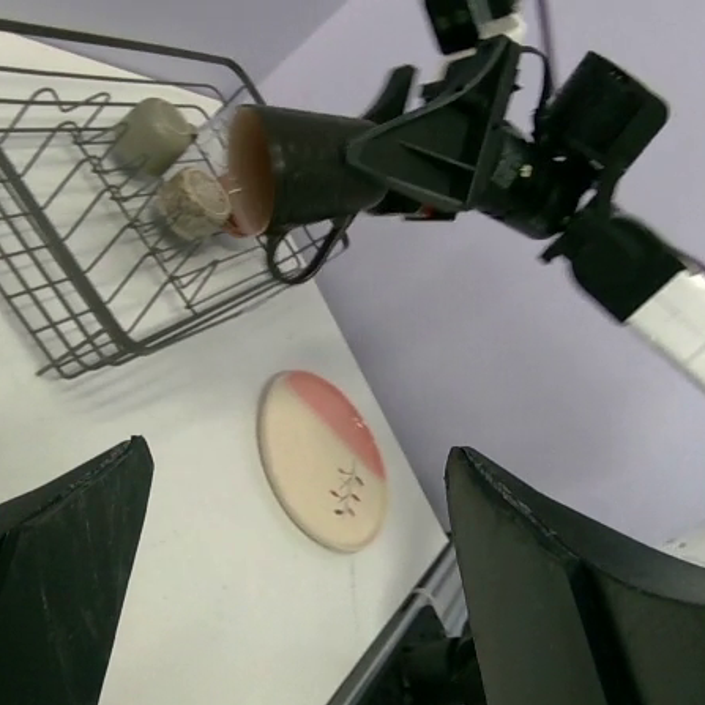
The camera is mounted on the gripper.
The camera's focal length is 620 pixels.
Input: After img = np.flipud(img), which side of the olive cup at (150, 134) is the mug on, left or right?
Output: right
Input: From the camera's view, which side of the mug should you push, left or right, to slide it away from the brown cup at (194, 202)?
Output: left
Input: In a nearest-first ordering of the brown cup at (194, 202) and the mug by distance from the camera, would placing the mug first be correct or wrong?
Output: correct
